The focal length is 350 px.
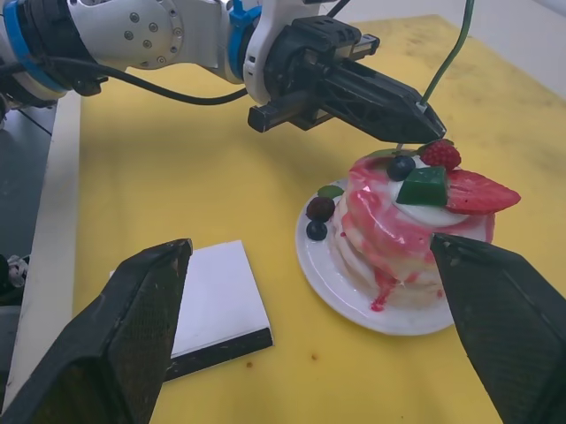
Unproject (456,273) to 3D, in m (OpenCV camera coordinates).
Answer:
(0.045, 0.016, 0.088)

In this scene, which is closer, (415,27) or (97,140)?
(97,140)

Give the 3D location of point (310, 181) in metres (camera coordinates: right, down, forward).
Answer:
(0.025, -0.022, 0.289)

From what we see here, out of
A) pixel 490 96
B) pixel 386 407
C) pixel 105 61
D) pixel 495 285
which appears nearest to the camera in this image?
pixel 495 285

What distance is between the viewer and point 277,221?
0.26 metres

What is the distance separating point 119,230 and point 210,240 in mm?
67

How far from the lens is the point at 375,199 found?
0.598ft

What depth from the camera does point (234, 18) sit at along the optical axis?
0.714 feet

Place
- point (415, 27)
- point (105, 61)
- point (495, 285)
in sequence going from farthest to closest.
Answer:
point (415, 27), point (105, 61), point (495, 285)

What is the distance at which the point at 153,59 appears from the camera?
0.798ft

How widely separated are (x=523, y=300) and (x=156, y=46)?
24.7cm

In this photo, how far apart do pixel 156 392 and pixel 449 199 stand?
14.8cm

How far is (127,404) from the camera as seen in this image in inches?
2.47

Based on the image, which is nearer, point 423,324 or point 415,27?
point 423,324

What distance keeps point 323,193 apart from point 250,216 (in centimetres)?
5.7

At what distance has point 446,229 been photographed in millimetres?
168

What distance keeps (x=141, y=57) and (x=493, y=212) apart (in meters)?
0.23

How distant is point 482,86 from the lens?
0.41 m

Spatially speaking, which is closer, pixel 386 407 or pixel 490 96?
pixel 386 407

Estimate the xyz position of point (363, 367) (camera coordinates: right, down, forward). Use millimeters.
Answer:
(47, 90, 198)

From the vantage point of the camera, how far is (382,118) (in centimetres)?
19.3

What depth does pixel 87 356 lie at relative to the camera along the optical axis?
0.182 feet

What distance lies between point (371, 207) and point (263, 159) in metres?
0.14
